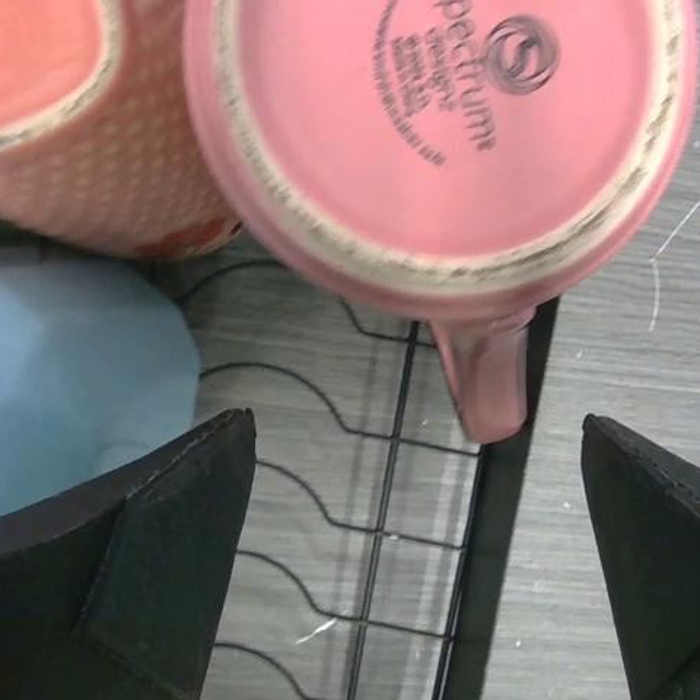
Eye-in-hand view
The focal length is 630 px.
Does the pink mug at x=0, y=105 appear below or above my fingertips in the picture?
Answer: above
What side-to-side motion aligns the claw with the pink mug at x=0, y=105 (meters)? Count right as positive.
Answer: -0.070
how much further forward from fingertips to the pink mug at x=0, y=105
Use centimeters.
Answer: 1.8
